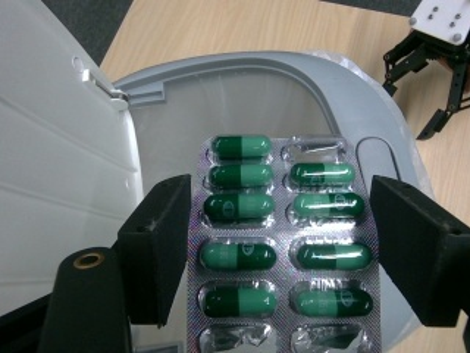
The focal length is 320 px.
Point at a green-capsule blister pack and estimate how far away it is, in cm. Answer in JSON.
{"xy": [284, 287], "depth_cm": 8.0}
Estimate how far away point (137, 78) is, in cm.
19.6
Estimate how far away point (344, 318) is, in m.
0.079
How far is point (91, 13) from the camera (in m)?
1.396
